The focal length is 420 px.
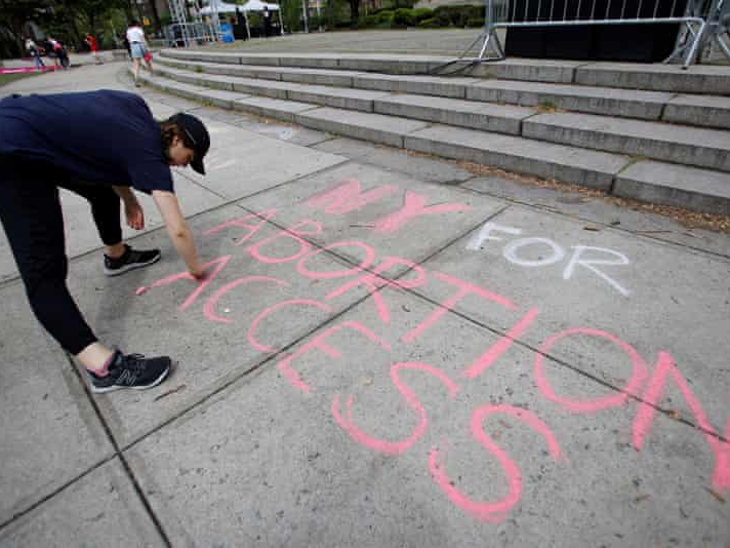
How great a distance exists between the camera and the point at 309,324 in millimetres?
2386

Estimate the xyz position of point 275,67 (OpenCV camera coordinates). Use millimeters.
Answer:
(-1829, -4223, 8647)

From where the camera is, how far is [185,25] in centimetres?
1823

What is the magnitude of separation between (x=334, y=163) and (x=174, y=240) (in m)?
2.96

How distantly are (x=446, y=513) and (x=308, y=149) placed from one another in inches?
183

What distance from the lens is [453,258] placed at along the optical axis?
2.88 m

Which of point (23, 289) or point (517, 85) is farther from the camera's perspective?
point (517, 85)

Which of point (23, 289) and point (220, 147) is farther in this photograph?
point (220, 147)

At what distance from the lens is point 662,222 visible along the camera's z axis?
123 inches

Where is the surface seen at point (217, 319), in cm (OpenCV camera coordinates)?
(-86, 27, 249)

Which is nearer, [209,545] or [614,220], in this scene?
[209,545]

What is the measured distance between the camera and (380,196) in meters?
3.86

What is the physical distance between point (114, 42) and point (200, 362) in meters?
53.2

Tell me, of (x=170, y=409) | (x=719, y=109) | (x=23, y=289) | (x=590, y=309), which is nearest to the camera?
(x=170, y=409)

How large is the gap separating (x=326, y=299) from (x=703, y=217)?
288cm

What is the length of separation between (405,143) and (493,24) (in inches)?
88.3

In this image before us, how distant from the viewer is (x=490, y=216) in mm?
3364

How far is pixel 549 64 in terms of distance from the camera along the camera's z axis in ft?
16.9

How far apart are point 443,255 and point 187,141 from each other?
5.69 ft

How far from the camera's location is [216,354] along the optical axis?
2.24m

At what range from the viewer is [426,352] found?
7.03 ft

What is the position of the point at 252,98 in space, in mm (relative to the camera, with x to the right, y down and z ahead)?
(-2072, -3252, 7830)

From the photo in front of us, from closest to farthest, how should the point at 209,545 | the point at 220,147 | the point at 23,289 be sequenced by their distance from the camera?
1. the point at 209,545
2. the point at 23,289
3. the point at 220,147
